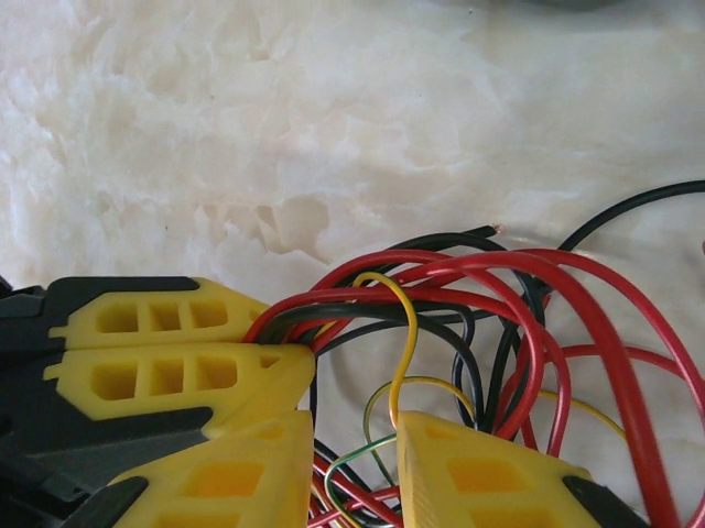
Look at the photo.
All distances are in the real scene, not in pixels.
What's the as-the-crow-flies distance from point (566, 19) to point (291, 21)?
My estimate is 10.8 cm.
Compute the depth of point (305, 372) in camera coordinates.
Estimated at 12.9 cm.
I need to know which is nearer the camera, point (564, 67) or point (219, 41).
Pretty sure it's point (564, 67).
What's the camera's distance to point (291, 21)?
Roughly 18.1 cm from the viewpoint.
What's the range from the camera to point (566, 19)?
12.9 cm or so.
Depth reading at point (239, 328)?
12.7 cm, roughly.
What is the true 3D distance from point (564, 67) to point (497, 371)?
Looks like 9.7 cm.
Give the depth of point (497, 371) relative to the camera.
It's 14.1 cm away.
